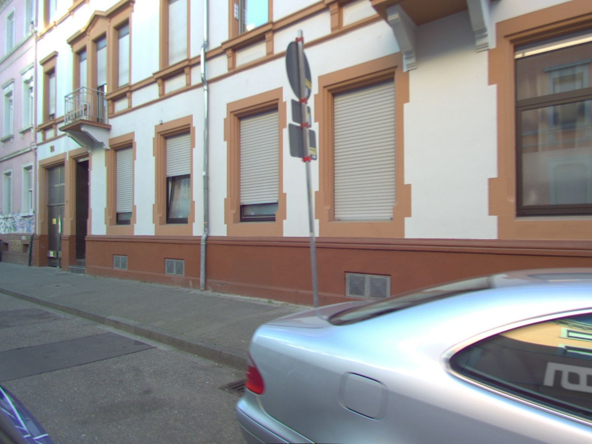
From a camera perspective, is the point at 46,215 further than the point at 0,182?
No

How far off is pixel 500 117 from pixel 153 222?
8114 mm

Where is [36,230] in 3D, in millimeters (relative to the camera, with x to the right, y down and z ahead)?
(-10075, 327, 14577)

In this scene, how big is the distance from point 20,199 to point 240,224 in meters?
13.3

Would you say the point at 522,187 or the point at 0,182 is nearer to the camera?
the point at 522,187

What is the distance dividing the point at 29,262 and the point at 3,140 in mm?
6315

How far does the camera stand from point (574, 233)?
430cm

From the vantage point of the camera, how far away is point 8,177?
1729 cm

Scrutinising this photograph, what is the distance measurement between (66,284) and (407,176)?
931 centimetres

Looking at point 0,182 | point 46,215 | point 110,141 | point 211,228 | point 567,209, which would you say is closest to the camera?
point 567,209

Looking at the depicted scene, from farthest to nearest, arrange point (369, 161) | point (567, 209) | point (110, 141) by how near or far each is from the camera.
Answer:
1. point (110, 141)
2. point (369, 161)
3. point (567, 209)

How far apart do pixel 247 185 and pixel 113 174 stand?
18.5 feet

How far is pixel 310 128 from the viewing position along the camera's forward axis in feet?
12.7

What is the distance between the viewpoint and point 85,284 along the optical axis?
9927 millimetres

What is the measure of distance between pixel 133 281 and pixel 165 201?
7.58ft

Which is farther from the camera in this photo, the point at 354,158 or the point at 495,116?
the point at 354,158

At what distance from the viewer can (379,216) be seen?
19.7 feet

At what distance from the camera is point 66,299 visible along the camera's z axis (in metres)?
7.96

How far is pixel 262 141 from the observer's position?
7618mm

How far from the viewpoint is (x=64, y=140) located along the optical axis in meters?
13.1

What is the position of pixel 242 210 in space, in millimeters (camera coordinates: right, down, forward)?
(-1167, -240, 8051)

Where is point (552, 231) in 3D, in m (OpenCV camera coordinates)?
(3.11, 0.11, 4.40)

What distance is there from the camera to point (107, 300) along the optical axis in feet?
36.6
